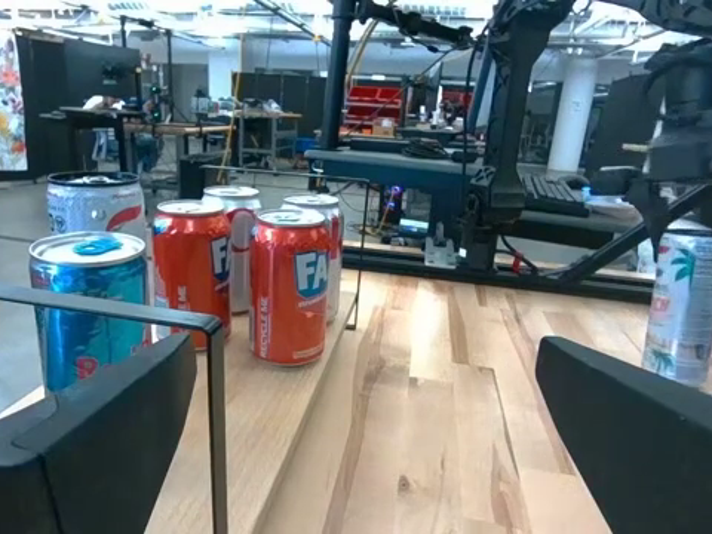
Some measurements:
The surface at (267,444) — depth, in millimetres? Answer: 307 mm
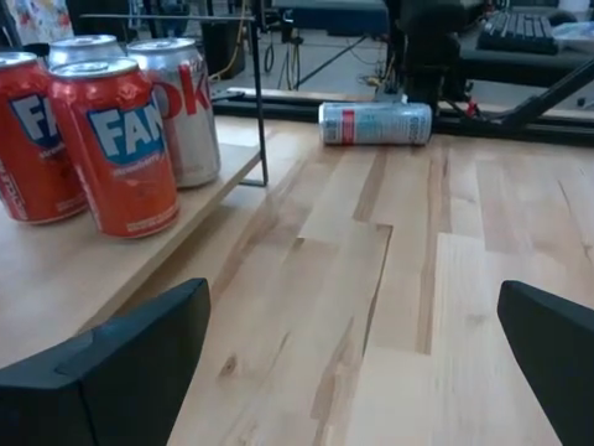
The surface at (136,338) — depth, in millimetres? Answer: 73 mm
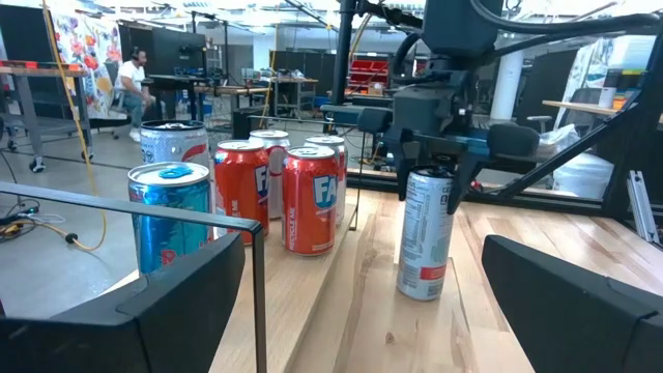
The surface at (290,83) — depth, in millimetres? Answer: 4618 mm
